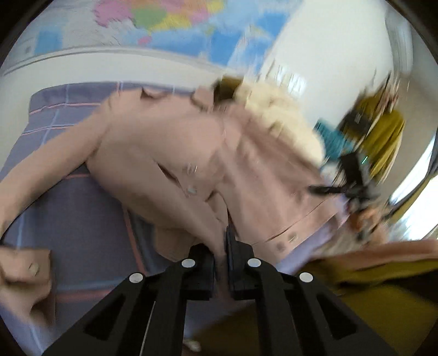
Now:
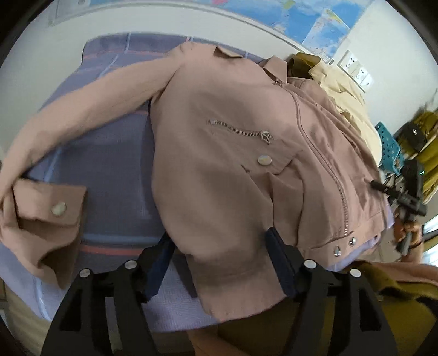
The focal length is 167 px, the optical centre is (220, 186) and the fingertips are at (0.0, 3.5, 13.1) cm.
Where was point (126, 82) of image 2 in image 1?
[65, 145]
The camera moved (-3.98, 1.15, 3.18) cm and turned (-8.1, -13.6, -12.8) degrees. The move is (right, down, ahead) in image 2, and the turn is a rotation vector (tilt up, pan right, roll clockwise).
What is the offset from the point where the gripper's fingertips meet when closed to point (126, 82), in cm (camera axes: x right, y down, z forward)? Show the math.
Same point in image 1: (65, 145)
Lens distortion: too large to triangulate
Depth ~ 13.7 cm
Right of the camera ~ -10.4 cm
Down from the camera ~ -11.6 cm
Offset = (right, down, depth) - fingertips = (-10.4, -11.6, 13.7) - (0.0, 3.5, 13.1) = (-10.4, -15.1, 0.6) cm
Would closing now pinch that exact spot? no
